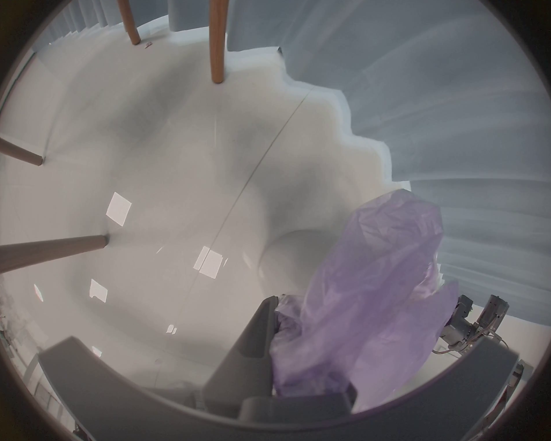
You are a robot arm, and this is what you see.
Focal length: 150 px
Q: Which is at less depth: point (311, 182) or point (192, 134)? Tell me briefly.
A: Point (192, 134), by the look of it.
Q: From the camera's viewpoint, is point (230, 102) closer in than point (330, 225)? Write 1 for yes and 0 for no.
A: 1
Q: Estimate the camera's range to point (251, 181). Report lengths in millimeters. Tell me briefly.
A: Looks like 293 mm.
Q: How much distance separates the camera from point (336, 108)? Report lengths in millimeters. Tell me briefly.
A: 348 mm, roughly.
Q: How far from the camera would you say point (383, 165) is? Report lengths in millimeters. Tell me briefly.
A: 396 mm, roughly.
Q: Not the pixel distance, the real one: how far is point (330, 225) from point (383, 165)? Report lengths in millimeters. Tell me briefly.
A: I'd say 281 mm.
